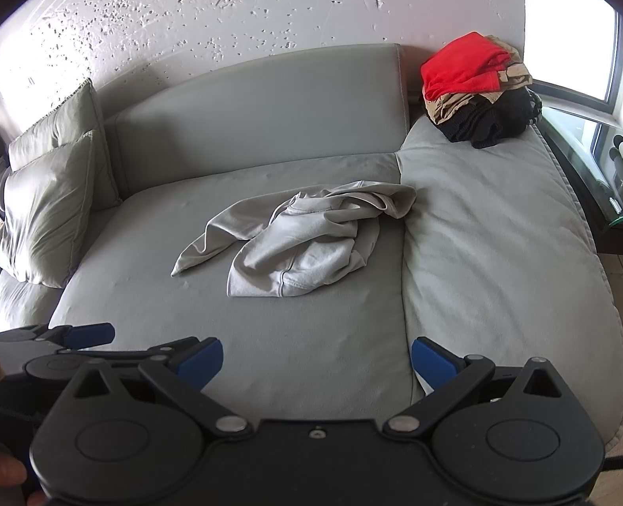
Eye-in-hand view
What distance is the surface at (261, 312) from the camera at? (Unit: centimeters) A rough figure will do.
Approximately 40 centimetres.
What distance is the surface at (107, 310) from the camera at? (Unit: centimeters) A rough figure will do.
Approximately 46 centimetres.
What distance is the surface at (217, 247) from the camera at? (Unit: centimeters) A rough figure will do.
Approximately 51 centimetres.
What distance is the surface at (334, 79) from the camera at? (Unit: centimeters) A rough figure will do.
Approximately 57 centimetres.
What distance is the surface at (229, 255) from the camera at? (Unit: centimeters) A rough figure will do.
Approximately 50 centimetres.
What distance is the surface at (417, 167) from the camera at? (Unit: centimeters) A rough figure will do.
Approximately 51 centimetres.
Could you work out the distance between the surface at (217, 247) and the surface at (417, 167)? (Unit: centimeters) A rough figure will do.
Close to 39 centimetres.
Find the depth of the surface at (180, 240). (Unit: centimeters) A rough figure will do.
Roughly 56 centimetres from the viewpoint.
